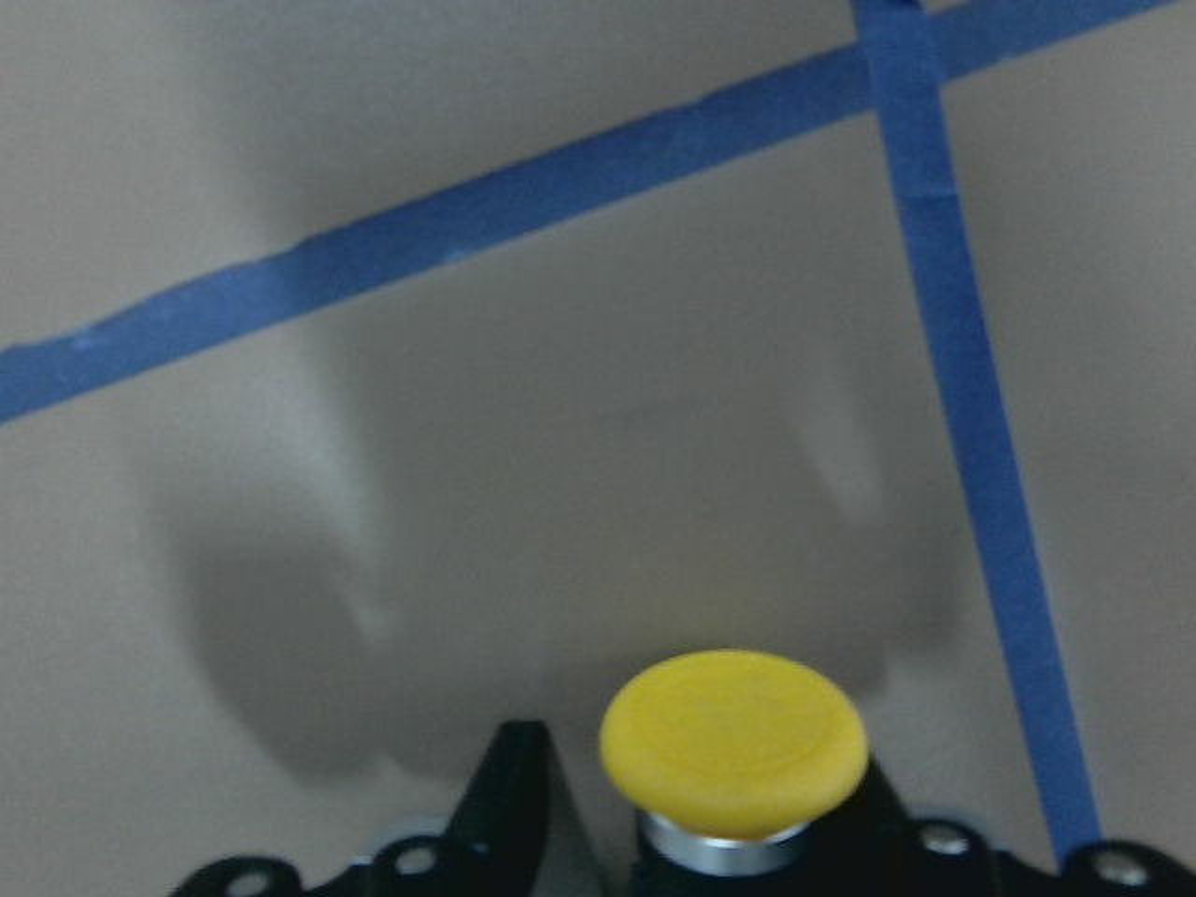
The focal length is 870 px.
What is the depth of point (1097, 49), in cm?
13.3
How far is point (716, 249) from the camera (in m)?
0.134
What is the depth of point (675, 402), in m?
0.139
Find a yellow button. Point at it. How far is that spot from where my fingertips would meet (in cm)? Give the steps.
Where the fingertips would meet: at (670, 762), depth ≈ 16.0 cm
Yellow button: at (740, 746), depth ≈ 12.3 cm
Ahead = object depth - fingertip depth = 12.3 - 16.0 = -3.7 cm
Right of the fingertips ≈ 0.7 cm
Down from the fingertips ≈ -1.6 cm
Total distance = √(ahead² + right² + down²) = √((-3.7)² + 0.7² + (-1.6)²) = 4.1 cm
